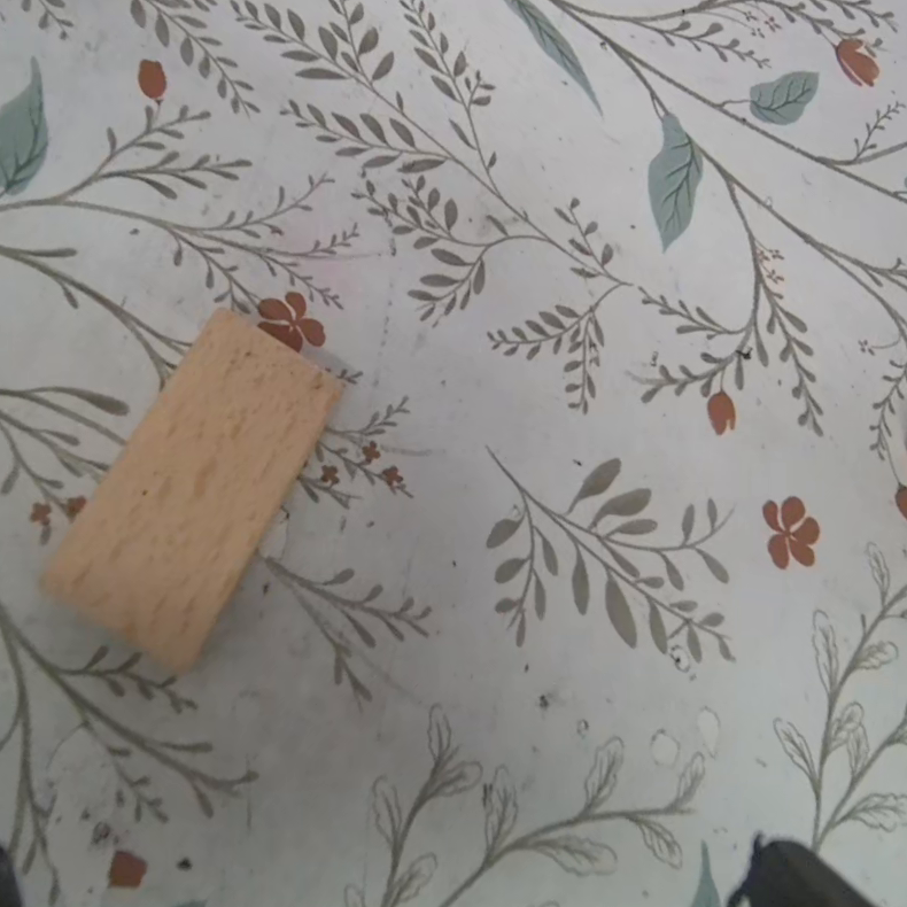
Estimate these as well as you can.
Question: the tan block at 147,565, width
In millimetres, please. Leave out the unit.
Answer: 29

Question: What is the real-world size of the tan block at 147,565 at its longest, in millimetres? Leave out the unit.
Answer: 58

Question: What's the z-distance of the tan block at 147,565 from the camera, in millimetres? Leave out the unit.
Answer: 136

